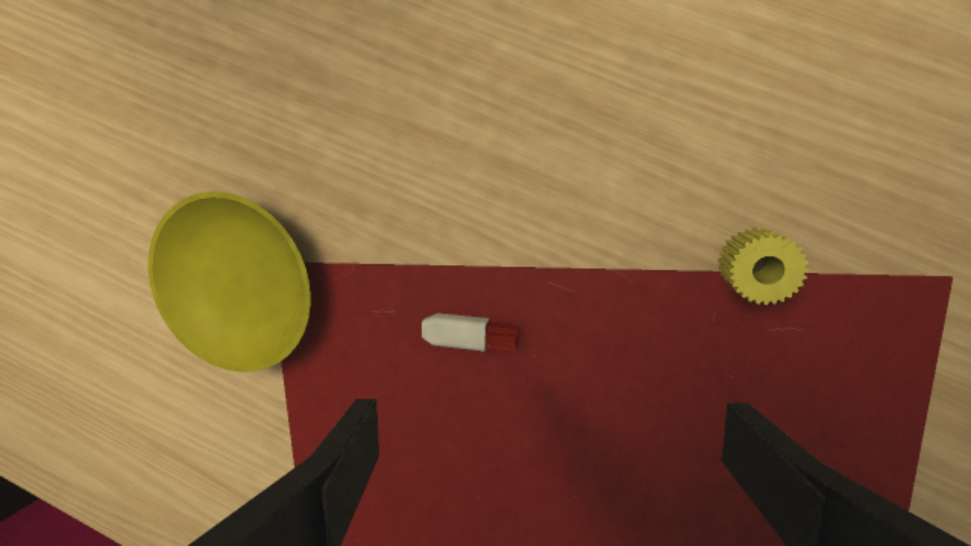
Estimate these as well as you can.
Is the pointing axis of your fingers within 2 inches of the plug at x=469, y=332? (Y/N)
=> Y
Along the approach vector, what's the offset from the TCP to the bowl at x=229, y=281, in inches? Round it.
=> ~6 inches
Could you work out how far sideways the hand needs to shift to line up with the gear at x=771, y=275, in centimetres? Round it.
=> 10 centimetres right
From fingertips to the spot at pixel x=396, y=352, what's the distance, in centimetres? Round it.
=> ~15 centimetres
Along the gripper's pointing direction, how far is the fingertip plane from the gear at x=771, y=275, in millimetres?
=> ~82 millimetres
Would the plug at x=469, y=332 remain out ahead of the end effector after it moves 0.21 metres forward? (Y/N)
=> N
